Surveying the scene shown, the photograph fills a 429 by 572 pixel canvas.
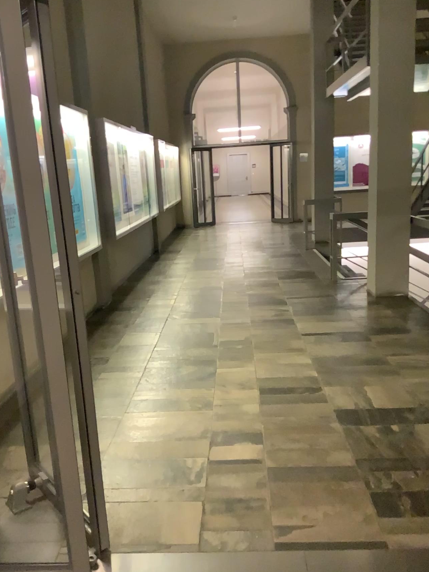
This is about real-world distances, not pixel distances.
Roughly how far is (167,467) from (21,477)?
0.72m

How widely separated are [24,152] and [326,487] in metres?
1.96

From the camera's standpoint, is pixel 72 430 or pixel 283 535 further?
pixel 283 535

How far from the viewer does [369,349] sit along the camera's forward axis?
4.39 meters

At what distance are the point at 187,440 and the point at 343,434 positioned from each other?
884 mm

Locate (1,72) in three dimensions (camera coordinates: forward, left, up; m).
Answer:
(1.63, 0.66, 0.66)

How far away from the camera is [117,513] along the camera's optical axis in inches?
94.5

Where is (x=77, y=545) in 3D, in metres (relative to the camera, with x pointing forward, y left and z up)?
(2.05, 0.53, -1.00)

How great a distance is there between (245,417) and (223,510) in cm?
95

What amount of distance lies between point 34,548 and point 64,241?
1284mm

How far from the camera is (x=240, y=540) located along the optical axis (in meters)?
2.17

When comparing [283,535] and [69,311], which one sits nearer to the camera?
[69,311]

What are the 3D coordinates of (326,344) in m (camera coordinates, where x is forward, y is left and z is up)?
(4.56, -0.95, -0.50)

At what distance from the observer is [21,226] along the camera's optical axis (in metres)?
1.75

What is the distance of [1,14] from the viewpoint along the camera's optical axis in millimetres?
1604

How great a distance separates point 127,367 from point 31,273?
8.54ft

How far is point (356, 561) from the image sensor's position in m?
2.04

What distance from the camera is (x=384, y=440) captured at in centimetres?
292

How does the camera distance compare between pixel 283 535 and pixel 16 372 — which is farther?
pixel 283 535

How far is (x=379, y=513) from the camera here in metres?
2.31

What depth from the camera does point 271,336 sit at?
481 cm
